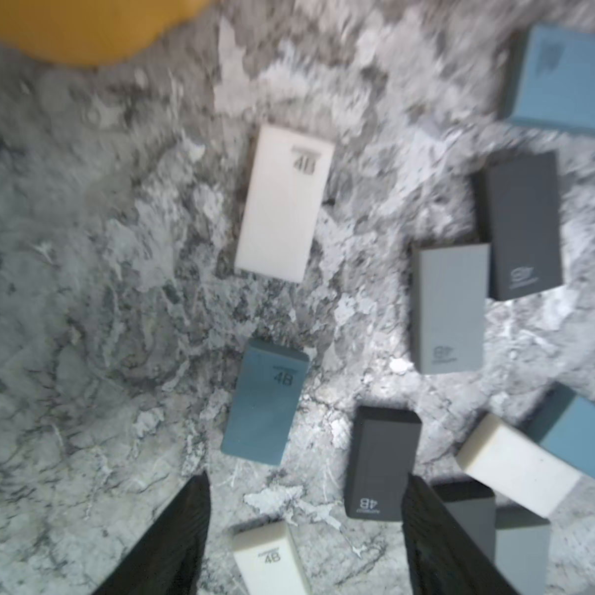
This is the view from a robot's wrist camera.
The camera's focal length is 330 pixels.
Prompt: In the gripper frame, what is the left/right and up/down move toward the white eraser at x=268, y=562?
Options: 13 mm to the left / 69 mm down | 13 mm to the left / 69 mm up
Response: 13 mm to the left / 69 mm down

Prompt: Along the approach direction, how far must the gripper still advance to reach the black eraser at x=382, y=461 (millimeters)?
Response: 29 mm

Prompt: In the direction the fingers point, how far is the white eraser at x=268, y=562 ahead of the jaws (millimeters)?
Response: 18 mm

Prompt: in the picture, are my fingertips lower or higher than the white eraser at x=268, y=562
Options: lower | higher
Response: higher

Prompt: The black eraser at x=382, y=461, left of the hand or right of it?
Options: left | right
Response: right

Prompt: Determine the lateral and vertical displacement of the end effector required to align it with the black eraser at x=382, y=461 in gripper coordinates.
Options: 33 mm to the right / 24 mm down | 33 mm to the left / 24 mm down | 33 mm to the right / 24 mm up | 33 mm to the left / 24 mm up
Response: 33 mm to the right / 24 mm down

